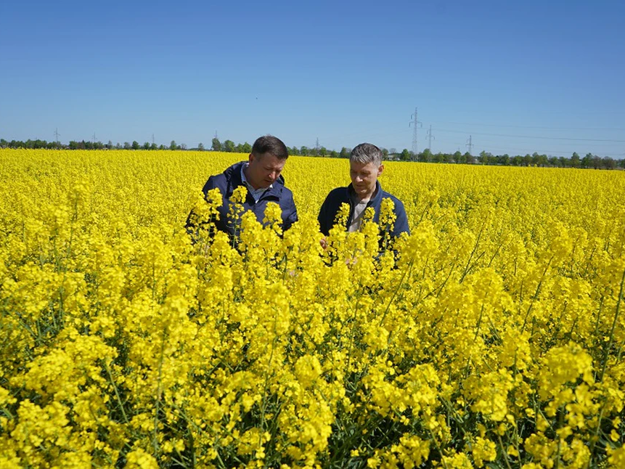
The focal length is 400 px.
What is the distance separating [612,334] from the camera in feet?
7.76

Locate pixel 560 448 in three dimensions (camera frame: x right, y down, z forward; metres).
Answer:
(0.97, 0.83, 1.55)

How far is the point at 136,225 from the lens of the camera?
6489mm

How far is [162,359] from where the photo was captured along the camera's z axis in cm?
186

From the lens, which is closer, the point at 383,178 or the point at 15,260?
the point at 15,260

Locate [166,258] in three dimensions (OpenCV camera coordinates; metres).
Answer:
(-0.98, 0.16, 2.75)

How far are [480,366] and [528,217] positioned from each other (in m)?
8.43

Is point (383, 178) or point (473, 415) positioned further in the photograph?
point (383, 178)

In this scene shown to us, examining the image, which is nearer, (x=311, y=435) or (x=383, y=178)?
(x=311, y=435)

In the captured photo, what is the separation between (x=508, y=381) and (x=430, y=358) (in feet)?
3.63

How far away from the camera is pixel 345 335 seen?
290 centimetres

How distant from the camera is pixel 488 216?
4.87 m

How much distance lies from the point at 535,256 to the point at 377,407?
4.96m

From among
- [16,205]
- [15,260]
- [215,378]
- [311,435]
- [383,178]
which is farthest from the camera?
[383,178]

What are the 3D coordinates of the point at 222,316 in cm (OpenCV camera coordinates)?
(-63, 58, 286)

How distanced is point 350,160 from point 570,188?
52.8ft

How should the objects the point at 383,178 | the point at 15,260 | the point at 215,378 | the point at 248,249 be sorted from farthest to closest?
1. the point at 383,178
2. the point at 15,260
3. the point at 248,249
4. the point at 215,378

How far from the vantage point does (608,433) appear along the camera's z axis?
8.76 ft

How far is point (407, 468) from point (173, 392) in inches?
49.7

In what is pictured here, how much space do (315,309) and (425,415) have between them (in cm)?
97

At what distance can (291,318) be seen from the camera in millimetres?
2710

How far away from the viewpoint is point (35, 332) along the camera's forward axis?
2752 millimetres

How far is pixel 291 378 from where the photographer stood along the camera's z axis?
2.27m
